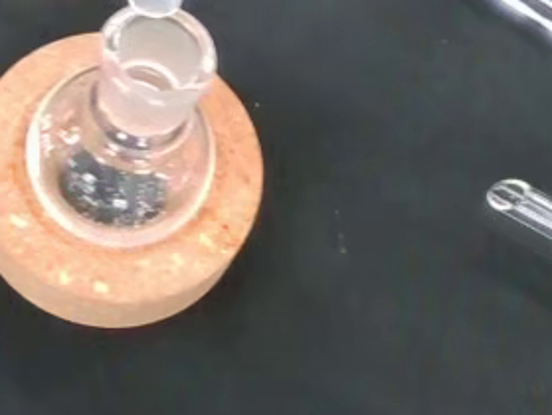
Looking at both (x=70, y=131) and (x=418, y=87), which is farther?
(x=418, y=87)

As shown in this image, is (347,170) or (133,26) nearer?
(133,26)

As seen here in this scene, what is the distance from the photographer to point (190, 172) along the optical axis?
0.323m

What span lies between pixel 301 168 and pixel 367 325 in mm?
52

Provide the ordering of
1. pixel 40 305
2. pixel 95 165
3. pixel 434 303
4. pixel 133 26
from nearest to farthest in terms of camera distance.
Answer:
pixel 133 26, pixel 95 165, pixel 40 305, pixel 434 303

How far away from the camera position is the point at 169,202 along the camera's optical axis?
1.058 ft

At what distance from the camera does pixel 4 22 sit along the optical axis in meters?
0.363

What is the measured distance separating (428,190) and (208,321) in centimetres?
8.3

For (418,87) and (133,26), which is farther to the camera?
(418,87)

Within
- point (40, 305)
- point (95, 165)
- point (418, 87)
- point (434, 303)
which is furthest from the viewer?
point (418, 87)

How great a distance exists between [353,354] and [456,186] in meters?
0.066

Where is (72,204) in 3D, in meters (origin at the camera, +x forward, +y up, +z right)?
(0.318, 0.001, -0.054)

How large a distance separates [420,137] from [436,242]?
0.116 ft

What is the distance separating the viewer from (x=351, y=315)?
358mm

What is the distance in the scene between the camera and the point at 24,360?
0.330 m

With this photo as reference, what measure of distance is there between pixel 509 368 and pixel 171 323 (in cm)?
10.3

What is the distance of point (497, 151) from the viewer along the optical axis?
390 millimetres

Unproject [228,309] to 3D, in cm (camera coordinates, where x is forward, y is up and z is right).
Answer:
(35.0, -3.0, -1.4)

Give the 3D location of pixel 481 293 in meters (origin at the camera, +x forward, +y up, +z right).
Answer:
(0.371, -0.026, 0.063)

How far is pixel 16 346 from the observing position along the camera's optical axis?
0.331 meters

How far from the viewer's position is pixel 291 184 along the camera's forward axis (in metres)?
0.368

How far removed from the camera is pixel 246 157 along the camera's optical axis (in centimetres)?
33.6

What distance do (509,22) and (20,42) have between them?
0.530ft
